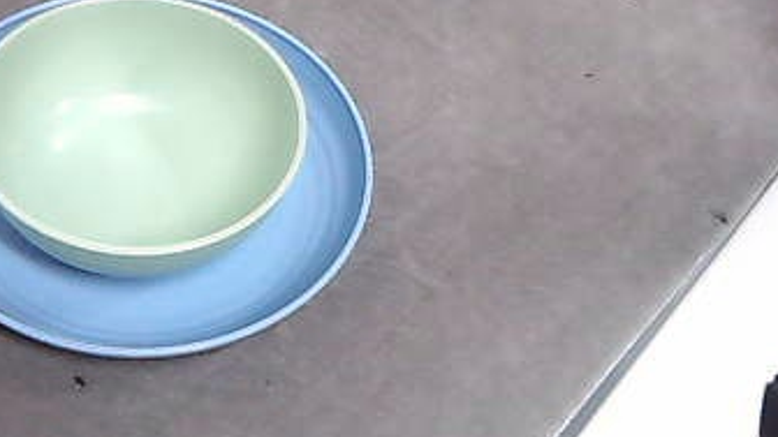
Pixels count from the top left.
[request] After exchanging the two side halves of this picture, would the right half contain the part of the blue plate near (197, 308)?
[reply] Yes
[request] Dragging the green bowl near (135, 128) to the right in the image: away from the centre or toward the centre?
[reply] Toward the centre
